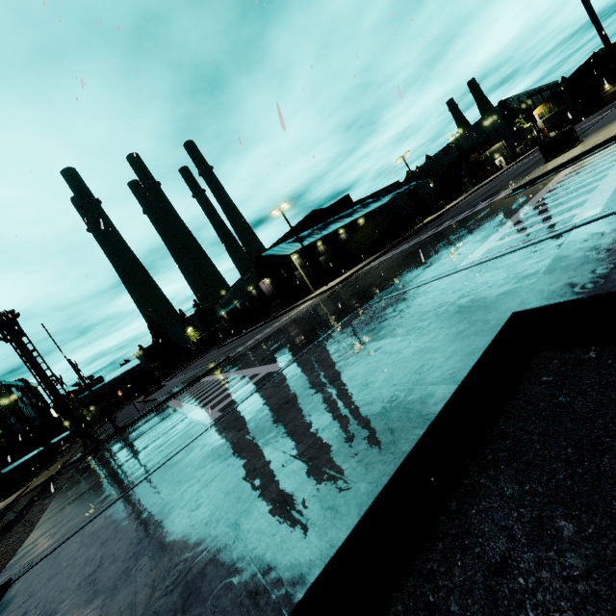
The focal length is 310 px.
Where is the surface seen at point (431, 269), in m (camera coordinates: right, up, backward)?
(3.91, 1.23, -9.73)

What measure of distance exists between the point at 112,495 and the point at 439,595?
7.76m

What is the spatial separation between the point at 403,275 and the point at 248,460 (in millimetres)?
9614

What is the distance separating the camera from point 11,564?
257 inches

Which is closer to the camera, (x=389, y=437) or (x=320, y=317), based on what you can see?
(x=389, y=437)

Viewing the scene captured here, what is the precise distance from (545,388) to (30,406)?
86408 millimetres

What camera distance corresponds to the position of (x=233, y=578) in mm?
2094

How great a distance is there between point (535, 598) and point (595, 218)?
5.02 m

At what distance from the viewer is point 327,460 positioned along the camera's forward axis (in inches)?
108

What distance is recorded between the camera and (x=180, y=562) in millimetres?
2615

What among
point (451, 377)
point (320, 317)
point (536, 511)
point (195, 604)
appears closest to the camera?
point (536, 511)

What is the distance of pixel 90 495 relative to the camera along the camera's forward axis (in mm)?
8156

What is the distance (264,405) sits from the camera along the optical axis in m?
5.48

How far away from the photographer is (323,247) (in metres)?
46.2

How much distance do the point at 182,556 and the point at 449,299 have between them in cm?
466

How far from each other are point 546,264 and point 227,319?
6290cm

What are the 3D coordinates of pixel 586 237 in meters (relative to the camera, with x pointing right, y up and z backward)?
(3.65, 0.93, -4.04)

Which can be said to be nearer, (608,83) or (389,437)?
(389,437)

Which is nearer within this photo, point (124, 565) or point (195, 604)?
point (195, 604)

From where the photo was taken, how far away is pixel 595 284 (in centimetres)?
287

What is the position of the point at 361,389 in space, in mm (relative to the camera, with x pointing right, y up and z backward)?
(647, -985, -3730)

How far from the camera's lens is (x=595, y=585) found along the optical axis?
1.43 meters

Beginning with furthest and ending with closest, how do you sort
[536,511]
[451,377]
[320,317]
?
[320,317] → [451,377] → [536,511]
